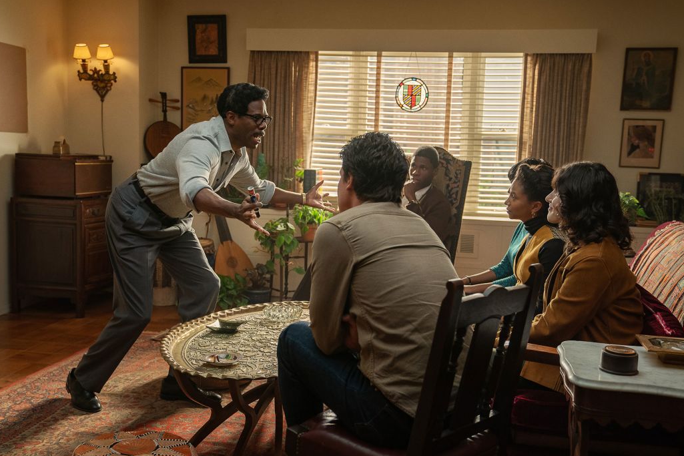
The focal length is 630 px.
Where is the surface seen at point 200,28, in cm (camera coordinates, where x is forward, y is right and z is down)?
(602, -135, -191)

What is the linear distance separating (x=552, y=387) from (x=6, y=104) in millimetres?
4702

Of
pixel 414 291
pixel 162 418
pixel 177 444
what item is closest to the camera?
pixel 414 291

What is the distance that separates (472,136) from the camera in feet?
18.8

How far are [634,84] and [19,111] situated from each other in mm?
5175

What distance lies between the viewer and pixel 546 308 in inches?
89.2

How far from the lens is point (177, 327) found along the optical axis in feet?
9.30

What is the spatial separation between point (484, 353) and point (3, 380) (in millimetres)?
3144

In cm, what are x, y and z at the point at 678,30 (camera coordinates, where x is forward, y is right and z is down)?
(527, 282, -165)

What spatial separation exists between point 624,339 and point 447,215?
2.23 m

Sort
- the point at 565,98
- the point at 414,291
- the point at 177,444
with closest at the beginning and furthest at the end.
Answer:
the point at 414,291
the point at 177,444
the point at 565,98

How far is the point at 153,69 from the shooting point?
238 inches

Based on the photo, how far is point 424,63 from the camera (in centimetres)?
571

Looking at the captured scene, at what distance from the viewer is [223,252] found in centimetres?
579

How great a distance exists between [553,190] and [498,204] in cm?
330

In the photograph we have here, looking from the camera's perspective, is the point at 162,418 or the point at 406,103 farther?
the point at 406,103

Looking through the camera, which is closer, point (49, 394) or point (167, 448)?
point (167, 448)

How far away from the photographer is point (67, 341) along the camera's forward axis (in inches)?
176

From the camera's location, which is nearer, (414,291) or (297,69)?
(414,291)

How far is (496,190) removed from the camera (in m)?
5.76

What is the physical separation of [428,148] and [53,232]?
10.2ft

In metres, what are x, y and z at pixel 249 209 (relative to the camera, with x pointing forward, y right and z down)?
(2.61, -0.38, -0.07)

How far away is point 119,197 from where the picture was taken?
320cm
